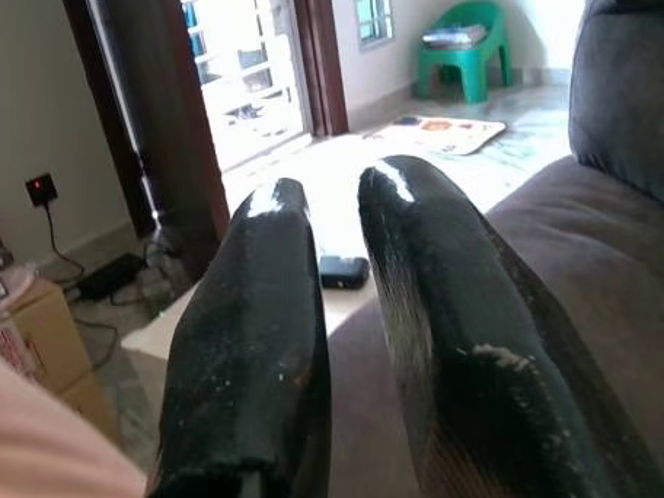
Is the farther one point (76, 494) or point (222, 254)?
point (76, 494)

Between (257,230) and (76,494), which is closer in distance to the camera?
(257,230)

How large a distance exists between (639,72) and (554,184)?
0.149 meters

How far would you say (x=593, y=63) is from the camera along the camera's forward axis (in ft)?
2.320

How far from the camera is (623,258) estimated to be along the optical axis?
0.581m

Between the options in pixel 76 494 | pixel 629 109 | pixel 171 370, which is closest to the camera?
pixel 171 370

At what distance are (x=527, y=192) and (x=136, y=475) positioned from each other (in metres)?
0.562

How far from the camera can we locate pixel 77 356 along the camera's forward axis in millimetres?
999

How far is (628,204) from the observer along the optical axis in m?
0.661

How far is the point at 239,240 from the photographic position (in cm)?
7.3

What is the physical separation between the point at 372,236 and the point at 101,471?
0.222 m

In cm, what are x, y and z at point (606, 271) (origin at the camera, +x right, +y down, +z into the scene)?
(24.9, 1.9, 55.8)

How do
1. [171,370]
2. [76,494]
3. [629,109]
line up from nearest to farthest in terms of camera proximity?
1. [171,370]
2. [76,494]
3. [629,109]

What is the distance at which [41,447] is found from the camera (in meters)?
0.232

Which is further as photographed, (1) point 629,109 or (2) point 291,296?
(1) point 629,109

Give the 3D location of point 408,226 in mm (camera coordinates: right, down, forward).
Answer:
(9, -3, 74)

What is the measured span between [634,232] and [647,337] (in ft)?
0.490

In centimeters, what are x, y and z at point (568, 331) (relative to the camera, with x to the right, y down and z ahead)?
(2.6, 0.9, 6.9)

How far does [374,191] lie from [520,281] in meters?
0.025

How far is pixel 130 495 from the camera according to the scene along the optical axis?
10.26 inches

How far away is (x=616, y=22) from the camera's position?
688 mm

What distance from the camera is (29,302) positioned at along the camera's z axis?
920 mm

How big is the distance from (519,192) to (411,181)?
2.194ft
